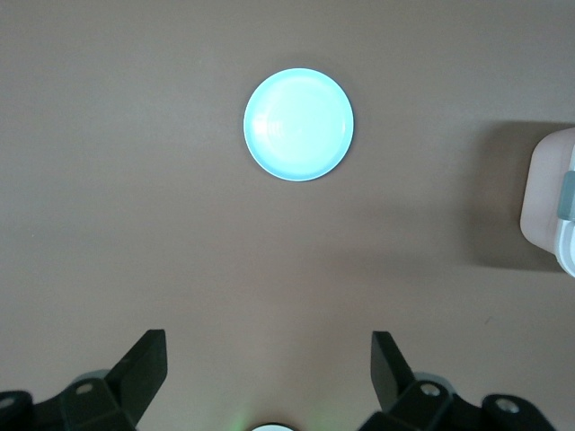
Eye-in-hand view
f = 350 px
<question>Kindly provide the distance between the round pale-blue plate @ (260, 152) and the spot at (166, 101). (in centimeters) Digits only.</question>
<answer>19.0</answer>
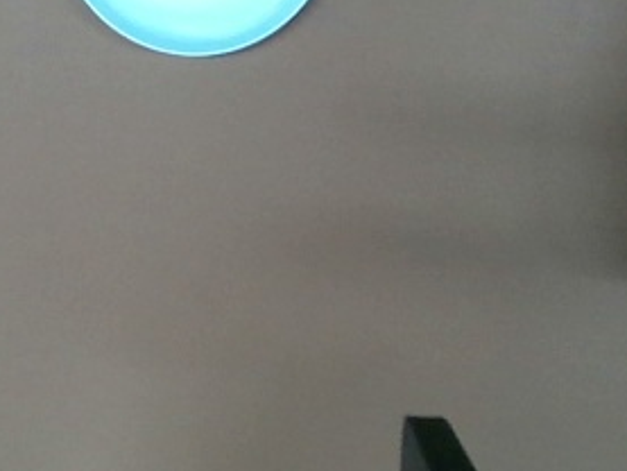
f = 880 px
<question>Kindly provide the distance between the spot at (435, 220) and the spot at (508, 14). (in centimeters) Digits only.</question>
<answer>15.1</answer>
